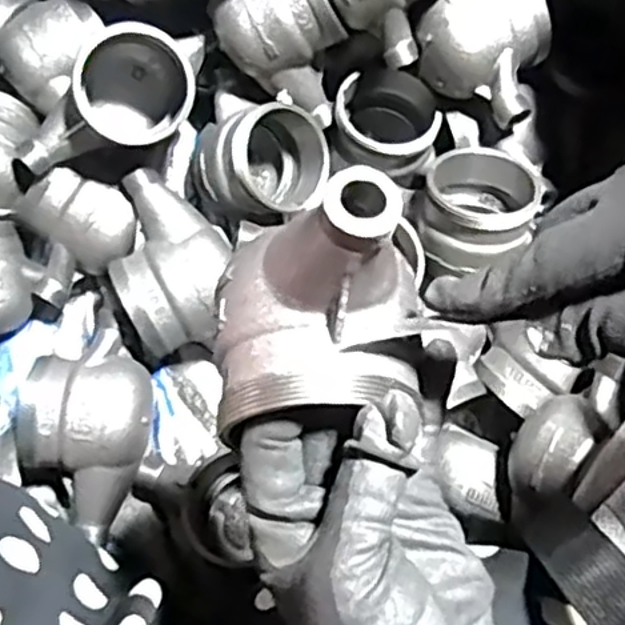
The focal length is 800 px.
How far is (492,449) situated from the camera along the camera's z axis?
0.568 metres

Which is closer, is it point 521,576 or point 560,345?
point 560,345

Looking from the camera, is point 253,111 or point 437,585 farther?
point 253,111

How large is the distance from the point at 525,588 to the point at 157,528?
0.305 metres

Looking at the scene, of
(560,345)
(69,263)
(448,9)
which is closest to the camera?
(560,345)

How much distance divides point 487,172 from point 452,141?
0.036m

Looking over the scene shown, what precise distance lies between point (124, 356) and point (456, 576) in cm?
35.5

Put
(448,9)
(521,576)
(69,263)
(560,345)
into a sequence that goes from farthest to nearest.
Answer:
(69,263) → (448,9) → (521,576) → (560,345)

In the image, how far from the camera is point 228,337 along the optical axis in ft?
0.996

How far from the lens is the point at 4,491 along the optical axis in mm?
452

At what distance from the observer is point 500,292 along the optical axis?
0.266 meters

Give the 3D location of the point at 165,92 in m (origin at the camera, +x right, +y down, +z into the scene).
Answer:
(-0.107, -0.160, 0.574)

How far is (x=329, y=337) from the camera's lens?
0.286 m

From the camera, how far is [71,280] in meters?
0.604

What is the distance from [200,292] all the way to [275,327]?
27.7 centimetres

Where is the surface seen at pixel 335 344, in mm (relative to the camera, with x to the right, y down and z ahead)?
(8, 11, 285)

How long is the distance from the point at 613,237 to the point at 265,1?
0.357 metres

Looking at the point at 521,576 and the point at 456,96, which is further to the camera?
the point at 456,96

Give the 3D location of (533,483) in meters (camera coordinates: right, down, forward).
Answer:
(0.136, 0.104, 0.501)

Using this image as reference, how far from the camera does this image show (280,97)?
0.573m

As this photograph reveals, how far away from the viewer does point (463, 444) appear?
55.9 centimetres

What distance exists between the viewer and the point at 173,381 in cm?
62.0

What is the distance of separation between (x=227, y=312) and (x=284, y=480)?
2.57 inches
